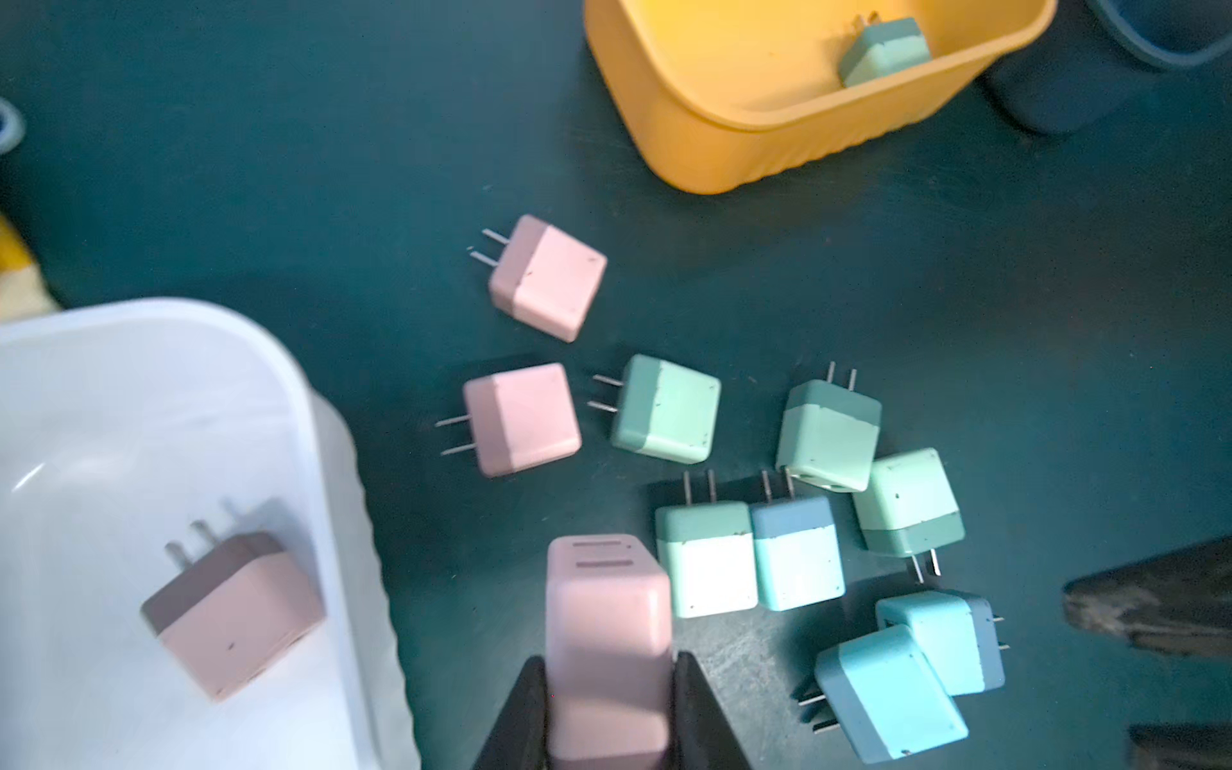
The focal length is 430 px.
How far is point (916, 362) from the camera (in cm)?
25.0
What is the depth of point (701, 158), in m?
0.210
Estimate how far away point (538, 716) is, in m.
0.066
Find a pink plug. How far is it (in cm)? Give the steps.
Pixel: (545, 279)
Edge pixels: (512, 316), (556, 227)
Size in the image = √((556 − 512)² + (316 − 227)²) = 99 px
Actual size ≈ 4.4 cm
Distance from the camera = focal length × actual size / size in the image = 430 × 4.4 / 99 = 19.1 cm
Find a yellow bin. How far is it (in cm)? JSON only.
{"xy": [720, 73], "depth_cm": 25.6}
